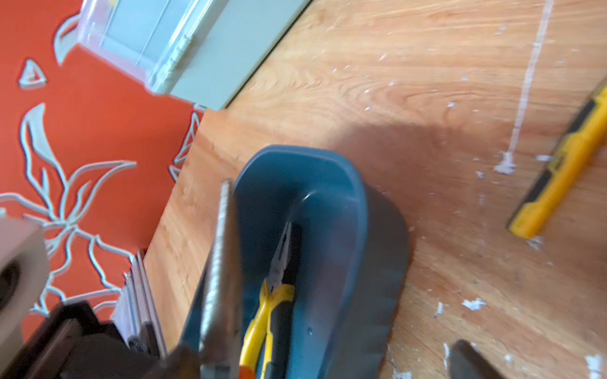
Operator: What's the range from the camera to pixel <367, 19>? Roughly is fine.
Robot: Approximately 31 centimetres
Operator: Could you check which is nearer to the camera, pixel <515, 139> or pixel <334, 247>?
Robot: Pixel <515, 139>
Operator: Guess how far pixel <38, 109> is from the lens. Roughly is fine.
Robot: Approximately 55 centimetres
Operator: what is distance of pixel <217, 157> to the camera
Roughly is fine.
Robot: Approximately 52 centimetres
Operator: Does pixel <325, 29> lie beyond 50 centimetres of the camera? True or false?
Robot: False
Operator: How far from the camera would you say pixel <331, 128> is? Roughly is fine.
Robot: Approximately 31 centimetres
